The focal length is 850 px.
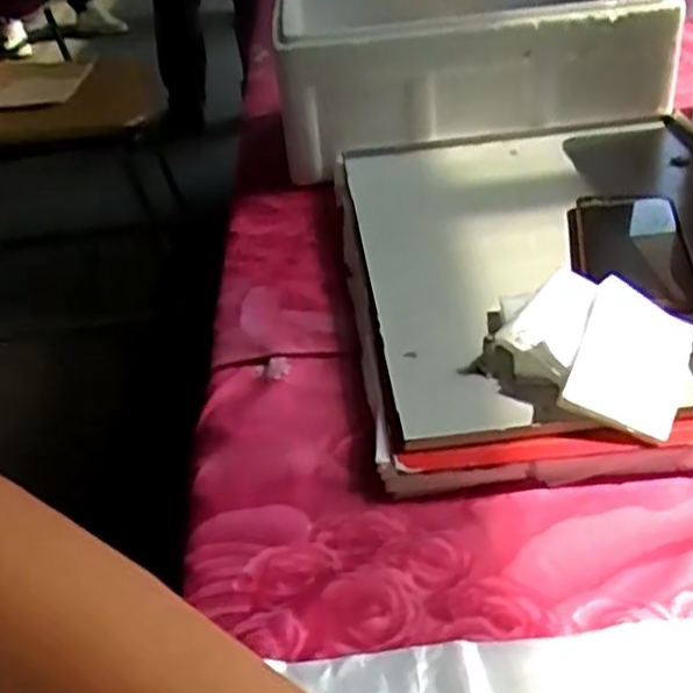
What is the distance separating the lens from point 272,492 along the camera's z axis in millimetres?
533

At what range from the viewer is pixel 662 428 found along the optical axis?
50.6 centimetres

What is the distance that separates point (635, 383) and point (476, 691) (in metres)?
0.210

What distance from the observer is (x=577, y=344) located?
20.74 inches

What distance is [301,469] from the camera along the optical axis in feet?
1.805

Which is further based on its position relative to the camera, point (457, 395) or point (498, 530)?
point (457, 395)

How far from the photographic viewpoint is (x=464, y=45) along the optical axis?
0.760 m

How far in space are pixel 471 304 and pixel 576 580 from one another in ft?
0.734

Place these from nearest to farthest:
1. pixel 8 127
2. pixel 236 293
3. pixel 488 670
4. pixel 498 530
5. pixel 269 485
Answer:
pixel 488 670
pixel 498 530
pixel 269 485
pixel 236 293
pixel 8 127

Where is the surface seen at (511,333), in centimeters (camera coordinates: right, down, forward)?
(10.5, -0.9, 54.9)

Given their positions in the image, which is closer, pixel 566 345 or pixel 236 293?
pixel 566 345

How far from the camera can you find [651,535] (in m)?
0.476

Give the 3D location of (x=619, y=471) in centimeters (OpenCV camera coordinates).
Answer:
(16.1, 7.4, 50.9)

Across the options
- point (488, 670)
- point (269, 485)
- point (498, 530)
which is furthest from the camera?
point (269, 485)

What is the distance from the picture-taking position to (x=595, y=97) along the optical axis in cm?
84.1

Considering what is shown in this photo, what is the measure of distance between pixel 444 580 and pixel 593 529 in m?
0.089

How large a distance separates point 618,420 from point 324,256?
0.338 meters

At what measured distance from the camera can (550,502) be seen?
504mm

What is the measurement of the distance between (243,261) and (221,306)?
0.270 ft

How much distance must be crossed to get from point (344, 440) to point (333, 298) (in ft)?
0.559

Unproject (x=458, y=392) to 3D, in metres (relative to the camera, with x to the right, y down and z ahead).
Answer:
(0.074, 0.030, 0.564)

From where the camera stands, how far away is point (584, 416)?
50.7 cm
